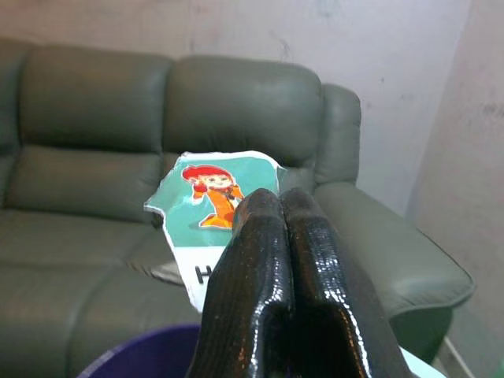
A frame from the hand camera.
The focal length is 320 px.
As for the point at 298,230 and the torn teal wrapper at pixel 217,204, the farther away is the torn teal wrapper at pixel 217,204.
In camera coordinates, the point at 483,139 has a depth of 40.9 inches.
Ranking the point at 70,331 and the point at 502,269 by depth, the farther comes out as the point at 502,269.
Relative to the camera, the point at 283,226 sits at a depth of 2.8 inches.
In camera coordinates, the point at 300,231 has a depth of 2.7 inches.
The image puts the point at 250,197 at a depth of 3.7 inches.
